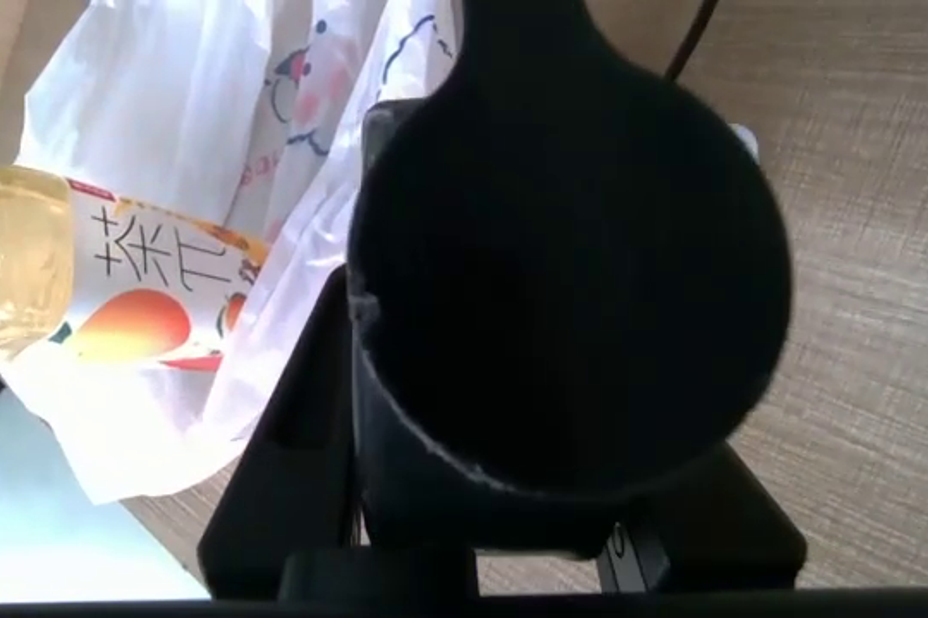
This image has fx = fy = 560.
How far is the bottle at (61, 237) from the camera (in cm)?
18.9
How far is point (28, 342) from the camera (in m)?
0.185
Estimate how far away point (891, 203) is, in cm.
16.5
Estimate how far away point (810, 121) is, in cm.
18.0
